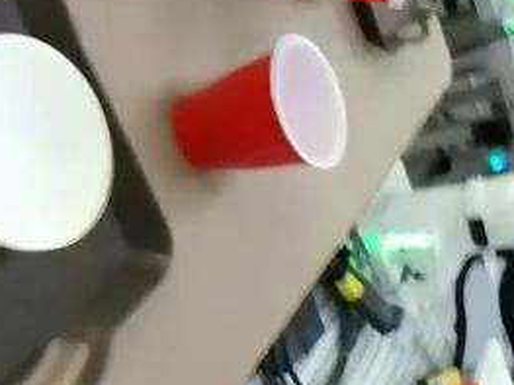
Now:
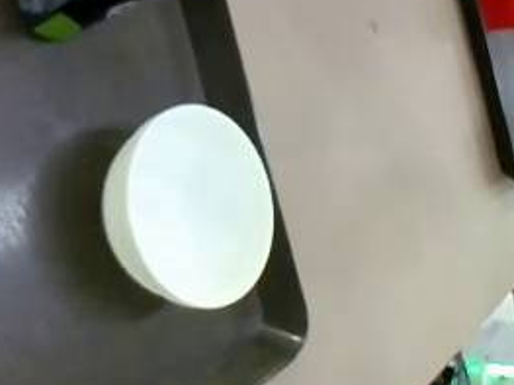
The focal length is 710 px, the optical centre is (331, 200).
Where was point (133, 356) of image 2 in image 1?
out of view
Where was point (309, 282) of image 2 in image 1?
[165, 193]
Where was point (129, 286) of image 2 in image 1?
out of view
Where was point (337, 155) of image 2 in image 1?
[180, 54]
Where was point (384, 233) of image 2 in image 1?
hidden
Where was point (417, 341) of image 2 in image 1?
[297, 230]
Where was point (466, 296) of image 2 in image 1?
[344, 174]
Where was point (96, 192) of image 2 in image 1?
out of view
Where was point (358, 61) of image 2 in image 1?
out of view
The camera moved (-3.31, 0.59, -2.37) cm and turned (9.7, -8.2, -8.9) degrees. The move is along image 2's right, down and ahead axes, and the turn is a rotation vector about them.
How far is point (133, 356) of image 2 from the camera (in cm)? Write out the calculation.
Match in image 1: out of view, so can't triangulate
Depth by eye ≈ 39.6 cm
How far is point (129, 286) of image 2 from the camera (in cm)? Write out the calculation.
Match in image 1: out of view, so can't triangulate
Depth by eye ≈ 40.1 cm
